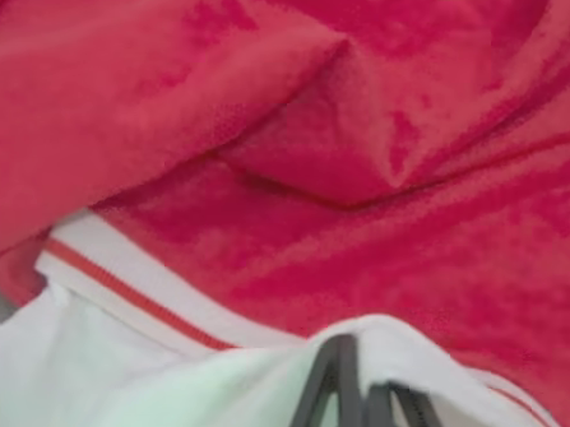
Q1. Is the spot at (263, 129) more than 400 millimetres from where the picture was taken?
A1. No.

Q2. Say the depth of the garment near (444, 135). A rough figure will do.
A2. Roughly 185 millimetres.

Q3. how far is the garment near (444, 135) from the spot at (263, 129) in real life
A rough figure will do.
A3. Roughly 54 millimetres.

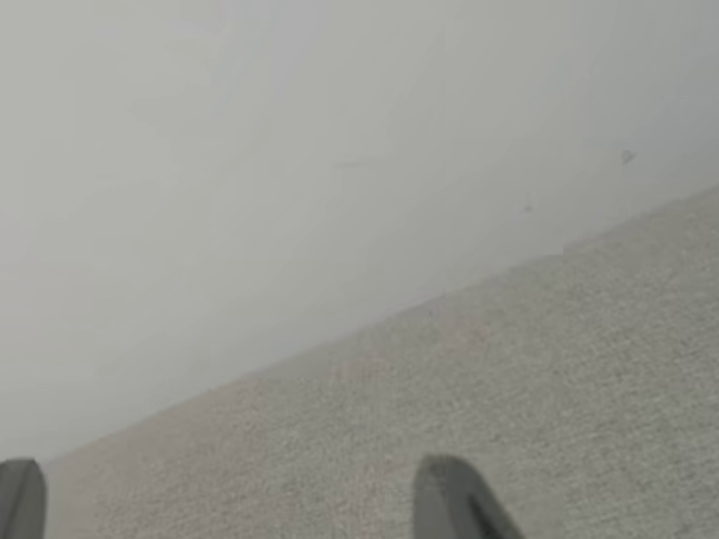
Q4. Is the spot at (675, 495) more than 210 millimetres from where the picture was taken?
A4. Yes.

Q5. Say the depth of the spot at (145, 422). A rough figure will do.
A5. Roughly 433 millimetres.

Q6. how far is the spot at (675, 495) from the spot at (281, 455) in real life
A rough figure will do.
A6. Roughly 151 millimetres.

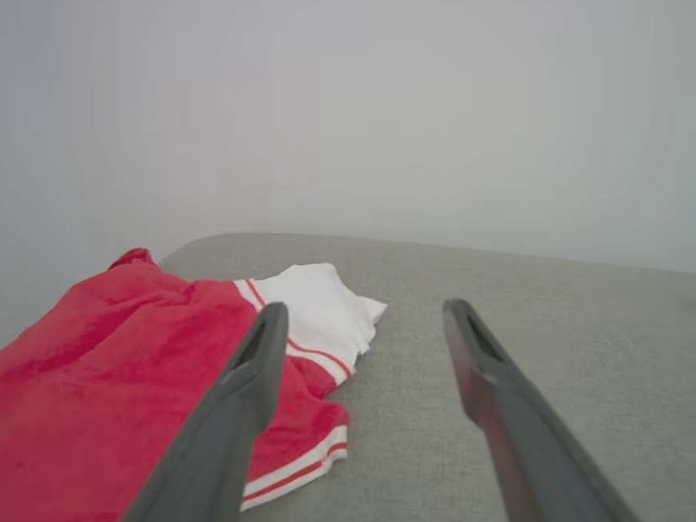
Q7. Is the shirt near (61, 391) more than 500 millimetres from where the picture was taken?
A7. No.

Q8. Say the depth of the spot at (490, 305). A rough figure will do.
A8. Roughly 355 millimetres.

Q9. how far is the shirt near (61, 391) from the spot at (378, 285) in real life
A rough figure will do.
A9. Roughly 260 millimetres.

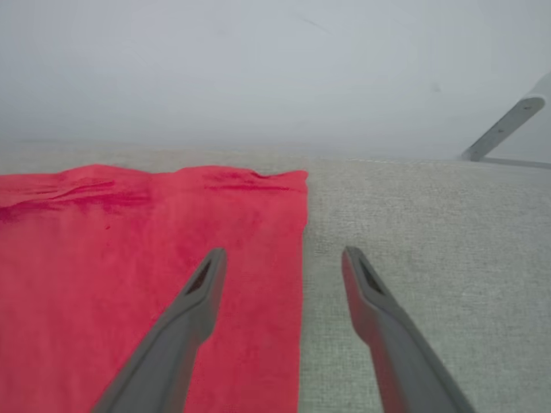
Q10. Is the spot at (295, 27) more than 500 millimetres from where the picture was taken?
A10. No.

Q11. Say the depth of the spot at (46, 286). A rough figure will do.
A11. Roughly 197 millimetres.

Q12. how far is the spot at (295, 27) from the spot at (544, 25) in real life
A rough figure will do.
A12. Roughly 198 millimetres.

